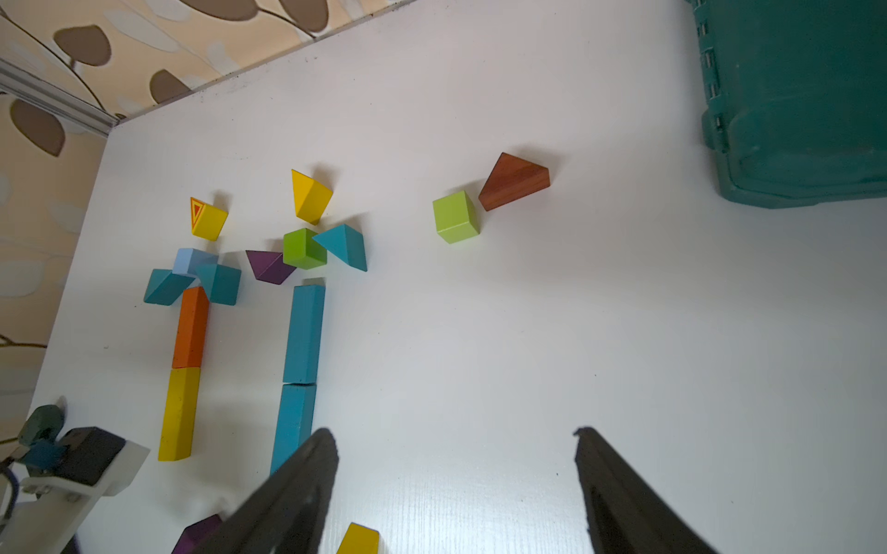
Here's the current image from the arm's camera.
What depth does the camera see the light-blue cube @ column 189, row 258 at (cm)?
37.3 centimetres.
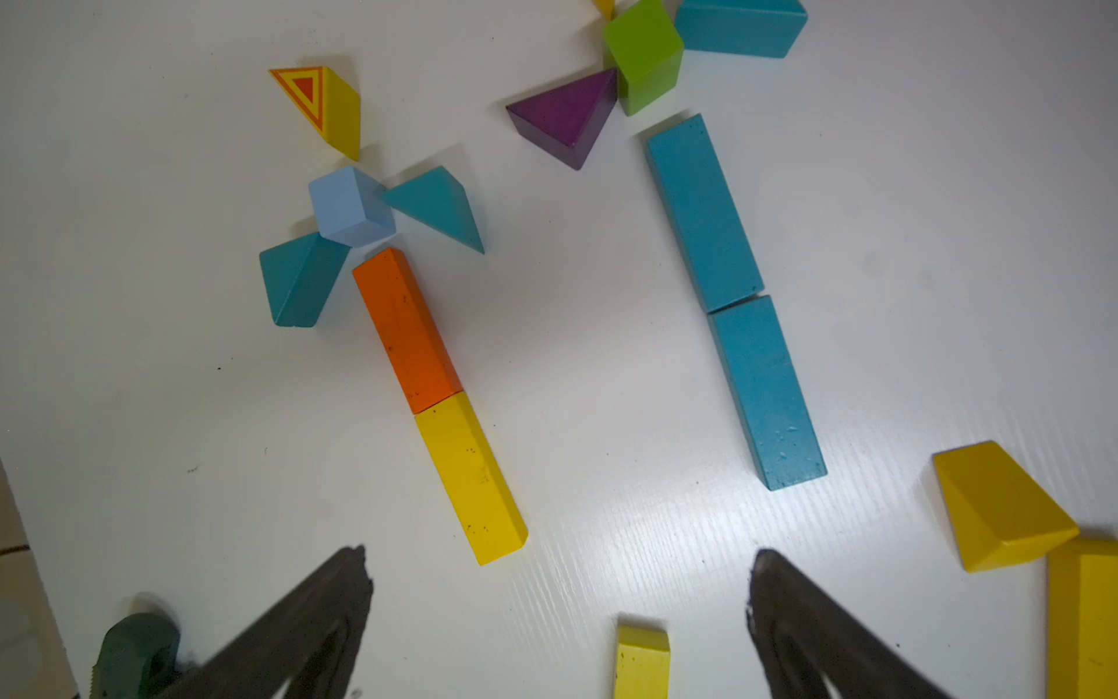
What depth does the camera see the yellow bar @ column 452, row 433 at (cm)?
22.5 centimetres.
